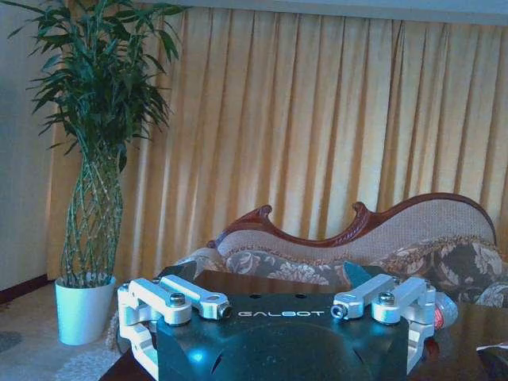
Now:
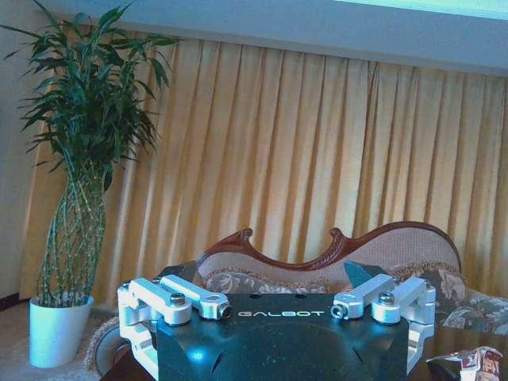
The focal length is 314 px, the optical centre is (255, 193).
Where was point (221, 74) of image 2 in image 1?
[234, 43]
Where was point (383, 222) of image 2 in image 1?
[410, 194]
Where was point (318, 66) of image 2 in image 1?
[337, 28]
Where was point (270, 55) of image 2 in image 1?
[284, 19]
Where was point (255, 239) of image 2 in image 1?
[275, 215]
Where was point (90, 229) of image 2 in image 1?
[107, 211]
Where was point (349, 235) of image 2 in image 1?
[373, 209]
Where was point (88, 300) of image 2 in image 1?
[111, 280]
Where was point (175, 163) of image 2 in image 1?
[189, 141]
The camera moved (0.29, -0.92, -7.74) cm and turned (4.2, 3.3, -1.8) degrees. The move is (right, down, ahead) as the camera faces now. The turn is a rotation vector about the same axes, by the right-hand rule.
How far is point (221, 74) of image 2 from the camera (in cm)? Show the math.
Same point in image 1: (234, 43)
Lens distortion: small
Corrected for the turn = (234, 43) rotated by (-4.2, -3.3, 1.8) degrees = (221, 69)
Disparity in y = 69 − 74 = -5 px, too small to triangulate
Depth by eye ≈ 257.7 cm
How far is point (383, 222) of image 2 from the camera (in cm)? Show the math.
Same point in image 1: (410, 194)
Lens distortion: small
Corrected for the turn = (410, 194) rotated by (-4.2, -3.3, 1.8) degrees = (388, 221)
Disparity in x = 388 − 383 = 5 px, too small to triangulate
Depth by eye ≈ 255.3 cm
